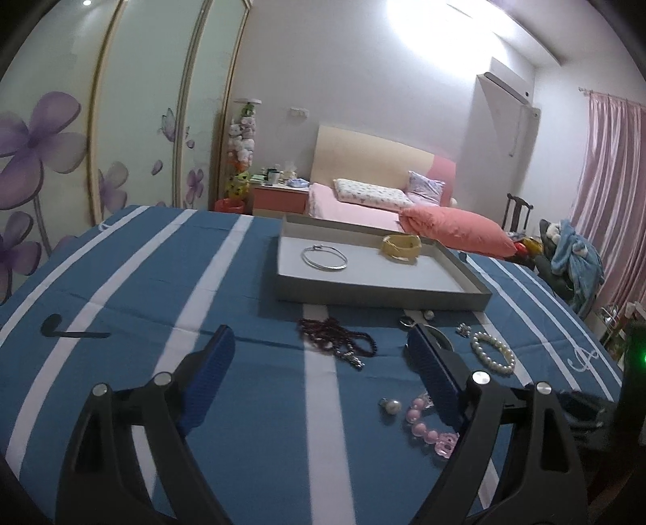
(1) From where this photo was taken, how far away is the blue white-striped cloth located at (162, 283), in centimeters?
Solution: Roughly 25.8 centimeters from the viewpoint.
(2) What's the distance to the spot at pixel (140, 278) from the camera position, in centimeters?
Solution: It's about 25.4 centimeters away.
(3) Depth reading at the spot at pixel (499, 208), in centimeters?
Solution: It's 252.7 centimeters away.
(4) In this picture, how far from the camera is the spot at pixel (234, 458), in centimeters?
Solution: That's 12.0 centimeters.
